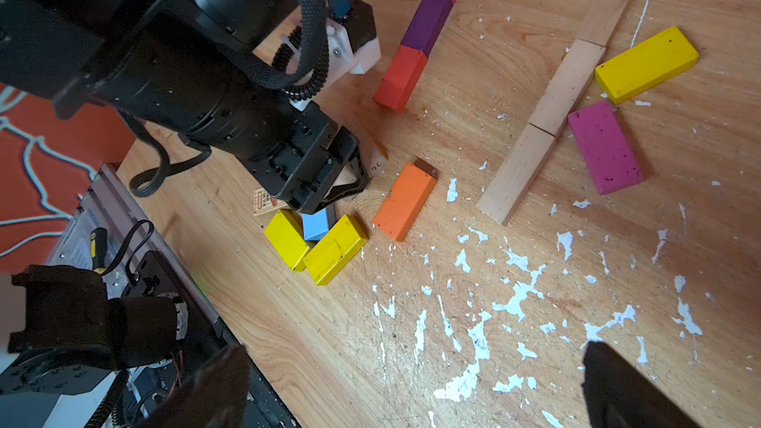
If you ran np.flipud on the photo, which side would the yellow block at (x=645, y=62) appear on, right or left? -> right
When the yellow block at (x=645, y=62) is dragged toward the photo's centre, which side of it leads, left or right? -> left
